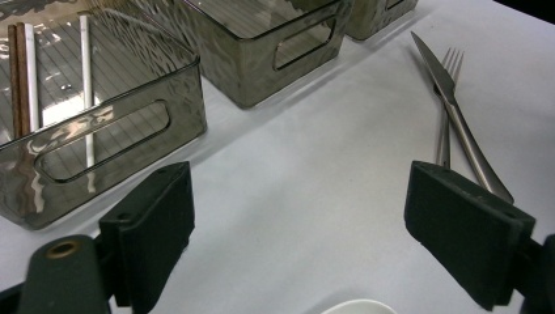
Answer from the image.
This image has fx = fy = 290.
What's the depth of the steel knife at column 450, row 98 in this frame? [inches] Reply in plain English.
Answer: It's 11.6 inches away.
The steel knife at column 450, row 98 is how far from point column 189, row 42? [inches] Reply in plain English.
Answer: Best guess: 10.8 inches.
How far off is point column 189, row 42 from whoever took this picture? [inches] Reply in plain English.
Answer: Its depth is about 11.0 inches.
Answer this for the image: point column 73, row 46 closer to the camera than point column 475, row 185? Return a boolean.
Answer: false
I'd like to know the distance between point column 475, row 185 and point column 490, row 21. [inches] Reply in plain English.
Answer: Straight line: 18.9 inches.
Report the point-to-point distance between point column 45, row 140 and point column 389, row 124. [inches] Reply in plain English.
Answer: I'd say 10.7 inches.
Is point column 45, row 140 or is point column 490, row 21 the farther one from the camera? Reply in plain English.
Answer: Point column 490, row 21 is farther.
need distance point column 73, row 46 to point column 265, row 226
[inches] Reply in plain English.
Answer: Just about 11.5 inches.
